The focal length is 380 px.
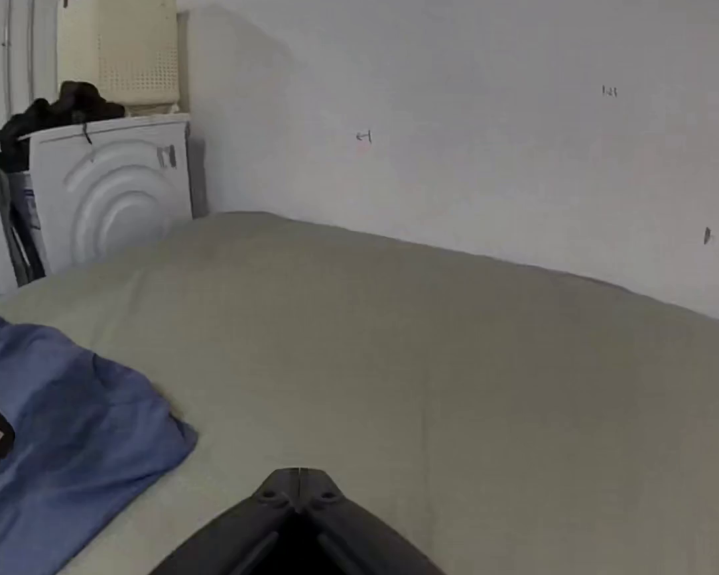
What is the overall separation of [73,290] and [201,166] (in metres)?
0.853

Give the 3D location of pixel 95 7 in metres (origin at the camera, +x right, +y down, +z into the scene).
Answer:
(-0.722, -0.840, 0.707)

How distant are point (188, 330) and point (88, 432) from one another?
0.227 meters

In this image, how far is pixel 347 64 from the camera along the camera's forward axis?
0.958m

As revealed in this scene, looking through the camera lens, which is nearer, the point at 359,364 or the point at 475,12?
the point at 359,364

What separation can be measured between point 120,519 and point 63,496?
0.215 feet

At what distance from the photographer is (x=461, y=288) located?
716 mm

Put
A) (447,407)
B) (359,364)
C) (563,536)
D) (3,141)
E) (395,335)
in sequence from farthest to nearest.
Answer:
(3,141) > (395,335) > (359,364) > (447,407) > (563,536)

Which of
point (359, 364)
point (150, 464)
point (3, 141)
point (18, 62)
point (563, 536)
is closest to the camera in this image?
point (563, 536)

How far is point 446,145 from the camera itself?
36.98 inches

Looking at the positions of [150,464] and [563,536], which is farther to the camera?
[150,464]

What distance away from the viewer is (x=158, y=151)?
39.97 inches

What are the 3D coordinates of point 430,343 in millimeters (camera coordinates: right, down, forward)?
(100, 77, 516)

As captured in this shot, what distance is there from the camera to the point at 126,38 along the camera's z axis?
84.7 centimetres

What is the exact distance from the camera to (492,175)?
917 mm

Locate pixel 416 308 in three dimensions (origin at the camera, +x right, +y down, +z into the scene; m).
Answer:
(0.095, 0.033, 0.618)

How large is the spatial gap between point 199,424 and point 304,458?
0.375 ft

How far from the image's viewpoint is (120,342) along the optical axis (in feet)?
1.478

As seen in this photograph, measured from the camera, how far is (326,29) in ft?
3.075

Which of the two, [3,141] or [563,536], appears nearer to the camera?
[563,536]

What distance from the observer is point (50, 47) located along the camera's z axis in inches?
42.57

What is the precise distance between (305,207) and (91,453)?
100.6 cm

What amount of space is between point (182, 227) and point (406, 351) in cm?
79.6
